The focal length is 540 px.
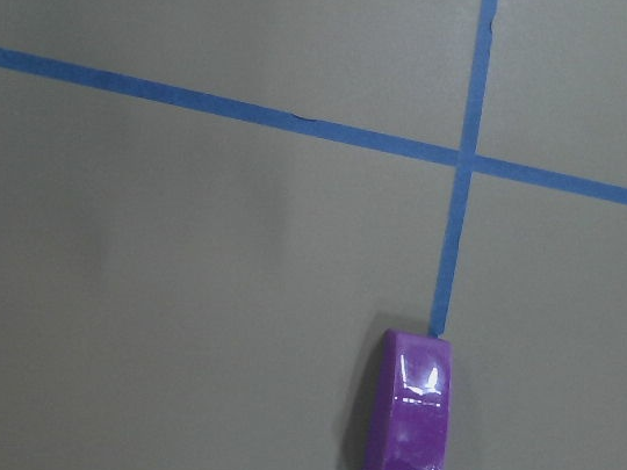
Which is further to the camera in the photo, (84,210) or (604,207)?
(604,207)

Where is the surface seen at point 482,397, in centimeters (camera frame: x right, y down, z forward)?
(9.8, 9.5, 31.0)

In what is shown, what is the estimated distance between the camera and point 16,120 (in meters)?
0.29

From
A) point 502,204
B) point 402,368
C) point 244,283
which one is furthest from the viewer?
point 502,204

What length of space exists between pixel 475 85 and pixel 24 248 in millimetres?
266

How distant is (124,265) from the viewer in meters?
0.29

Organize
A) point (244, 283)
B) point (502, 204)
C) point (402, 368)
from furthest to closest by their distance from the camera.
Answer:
point (502, 204) > point (244, 283) > point (402, 368)

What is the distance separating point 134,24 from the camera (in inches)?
11.70

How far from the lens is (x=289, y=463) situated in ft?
0.97

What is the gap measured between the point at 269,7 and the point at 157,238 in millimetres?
143

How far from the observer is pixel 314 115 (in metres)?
0.31

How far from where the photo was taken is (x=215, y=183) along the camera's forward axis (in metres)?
0.30

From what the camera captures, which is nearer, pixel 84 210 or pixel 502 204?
pixel 84 210

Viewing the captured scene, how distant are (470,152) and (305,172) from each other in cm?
9.9

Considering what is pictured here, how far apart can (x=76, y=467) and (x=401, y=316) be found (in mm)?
191

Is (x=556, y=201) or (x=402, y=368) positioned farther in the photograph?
(x=556, y=201)

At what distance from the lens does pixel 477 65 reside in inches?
12.58

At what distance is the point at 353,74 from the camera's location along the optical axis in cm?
31.1

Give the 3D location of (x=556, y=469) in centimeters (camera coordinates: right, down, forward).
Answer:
(14.4, 13.9, 31.3)

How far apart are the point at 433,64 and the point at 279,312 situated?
16.9cm

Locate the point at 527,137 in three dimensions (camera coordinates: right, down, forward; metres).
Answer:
(0.128, -0.058, 0.322)

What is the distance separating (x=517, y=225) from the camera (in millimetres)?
319

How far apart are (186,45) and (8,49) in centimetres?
9.1
